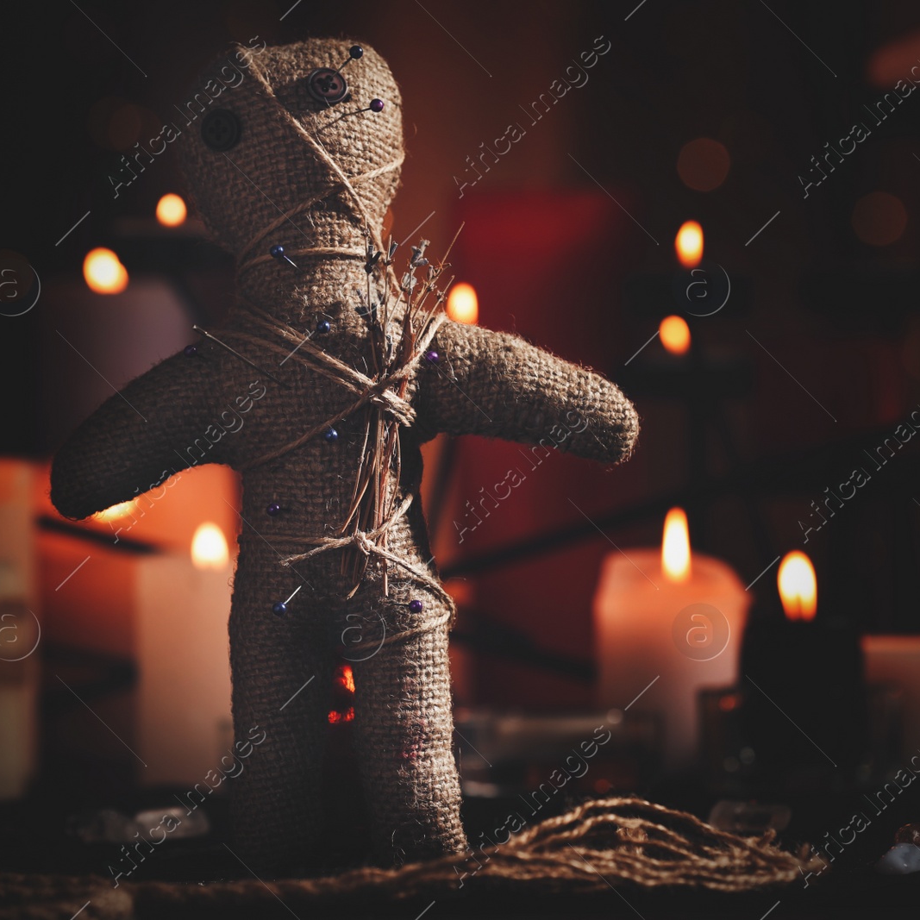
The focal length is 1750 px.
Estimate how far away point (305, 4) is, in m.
0.88
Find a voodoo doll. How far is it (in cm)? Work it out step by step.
Position in the image: (328, 439)
Edges: (300, 46), (383, 860)
Apparent size = √((383 − 300)² + (860 − 46)²) = 818 px
Actual size ≈ 26.2 cm
Depth = focal length × actual size / apparent size = 1750 × 26.2 / 818 = 56.1 cm
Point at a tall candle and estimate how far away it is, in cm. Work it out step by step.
Position in the image: (666, 634)
Edges: (666, 766), (670, 512)
Apparent size = √((670 − 666)² + (766 − 512)²) = 254 px
Actual size ≈ 10.4 cm
Depth = focal length × actual size / apparent size = 1750 × 10.4 / 254 = 71.7 cm
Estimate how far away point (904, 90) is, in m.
0.77
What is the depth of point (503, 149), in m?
0.94
